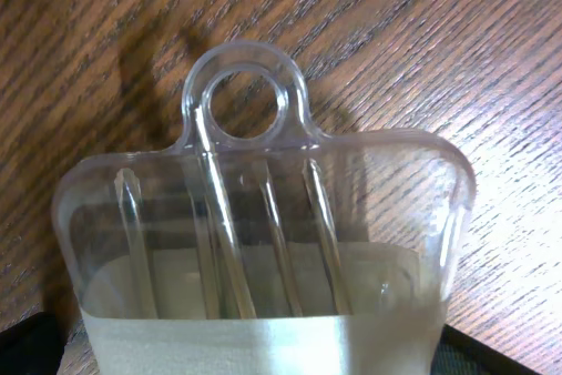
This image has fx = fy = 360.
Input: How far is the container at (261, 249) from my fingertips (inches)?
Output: Roughly 1.1 inches
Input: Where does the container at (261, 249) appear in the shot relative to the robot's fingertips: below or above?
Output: Above
